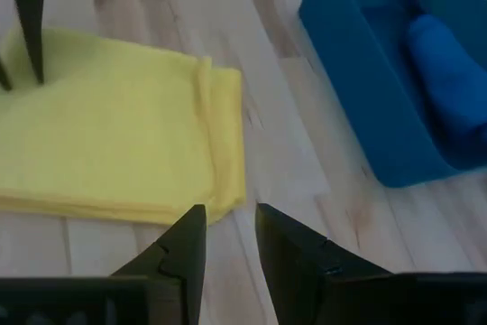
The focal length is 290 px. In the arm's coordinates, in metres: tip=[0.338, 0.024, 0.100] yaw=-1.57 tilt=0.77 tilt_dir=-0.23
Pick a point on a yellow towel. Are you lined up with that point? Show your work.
Yellow towel: at (112, 143)
Where the gripper would land, going straight down: (180, 247)
Error right in the image ≈ -0.055 m
Error up in the image ≈ 0.072 m
Image right, in the arm's axes = (cos(yaw), sin(yaw)) = (cos(-1.57), sin(-1.57)) = (0.001, -1.000)
Image up, in the arm's axes = (-sin(yaw), cos(yaw)) = (1.000, 0.001)
Move = error right × image right + error up × image up = -0.055 × (0.001, -1.000) + 0.072 × (1.000, 0.001) = (0.072, 0.055) m
Target = tip + move = (0.338, 0.024) + (0.072, 0.055) = (0.410, 0.079) m
Length of the move = √(0.072² + 0.055²) = 0.091 m
Lined up (within 0.02 m)? 0.091 ≥ 0.02, so no
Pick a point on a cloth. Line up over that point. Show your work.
Cloth: at (456, 79)
Where the gripper would land, going straight down: (180, 247)
Error right in the image ≈ 0.274 m
Error up in the image ≈ 0.168 m
Image right, in the arm's axes = (cos(yaw), sin(yaw)) = (cos(-1.57), sin(-1.57)) = (0.001, -1.000)
Image up, in the arm's axes = (-sin(yaw), cos(yaw)) = (1.000, 0.001)
Move = error right × image right + error up × image up = 0.274 × (0.001, -1.000) + 0.168 × (1.000, 0.001) = (0.168, -0.274) m
Target = tip + move = (0.338, 0.024) + (0.168, -0.274) = (0.506, -0.250) m
Length of the move = √(0.168² + (-0.274)²) = 0.321 m
Lined up before moving (within 0.02 m)? 0.321 ≥ 0.02, so no
